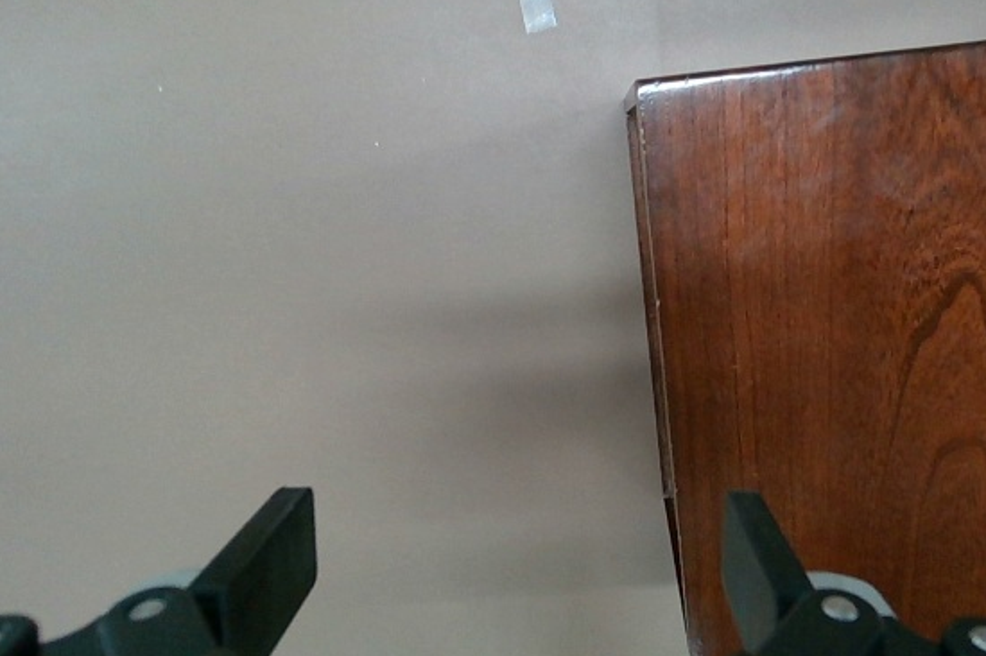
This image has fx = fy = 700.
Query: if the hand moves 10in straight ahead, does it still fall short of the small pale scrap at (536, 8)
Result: yep
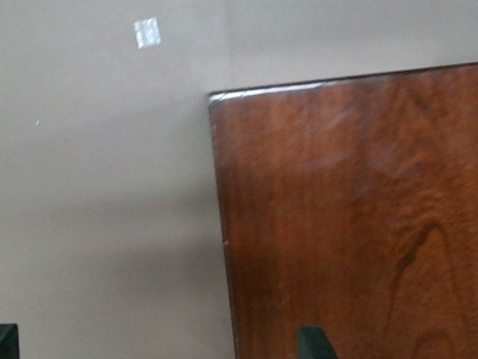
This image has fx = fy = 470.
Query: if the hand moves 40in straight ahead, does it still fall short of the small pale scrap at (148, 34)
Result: nope
